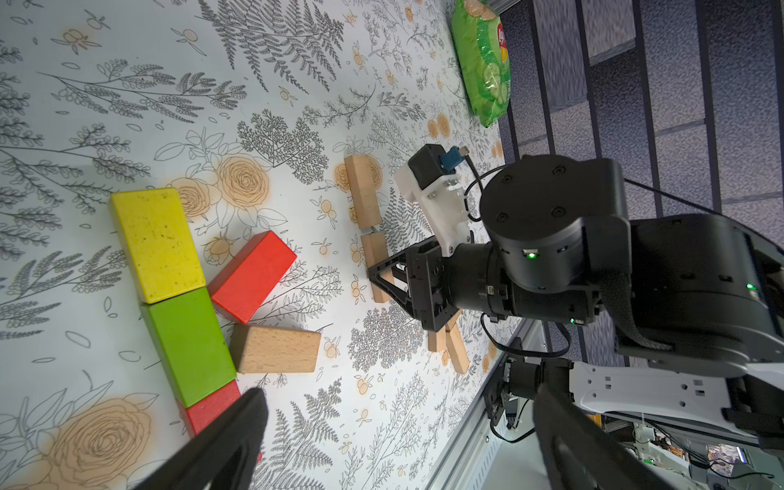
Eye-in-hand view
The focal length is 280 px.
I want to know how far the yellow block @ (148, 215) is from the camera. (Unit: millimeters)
The yellow block @ (148, 215) sits about 155 mm away.
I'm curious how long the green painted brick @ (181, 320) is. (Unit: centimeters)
My estimate is 6.0 cm.
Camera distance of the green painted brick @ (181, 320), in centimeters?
Approximately 16.2 cm.
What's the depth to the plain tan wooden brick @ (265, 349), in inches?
Approximately 7.7 in.
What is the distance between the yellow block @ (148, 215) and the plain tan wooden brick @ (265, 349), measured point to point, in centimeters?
I'd say 10.6 cm.
